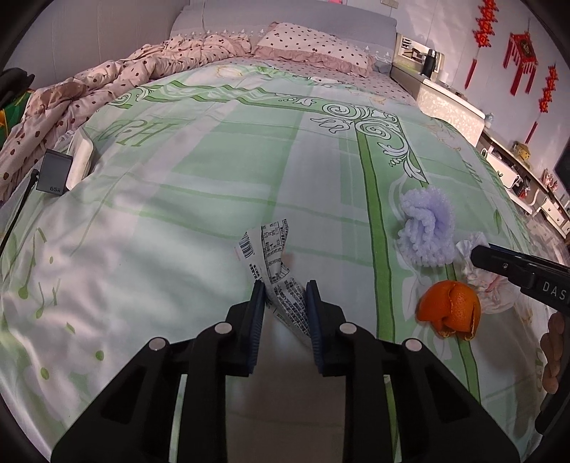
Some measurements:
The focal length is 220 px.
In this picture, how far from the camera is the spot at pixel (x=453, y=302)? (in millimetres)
121
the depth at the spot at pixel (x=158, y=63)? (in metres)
0.631
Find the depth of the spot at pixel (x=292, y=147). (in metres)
0.266
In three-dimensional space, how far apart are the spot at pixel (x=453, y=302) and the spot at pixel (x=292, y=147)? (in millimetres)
246
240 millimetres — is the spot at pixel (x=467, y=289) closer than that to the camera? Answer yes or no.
Yes.
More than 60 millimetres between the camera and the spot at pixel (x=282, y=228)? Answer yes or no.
Yes.
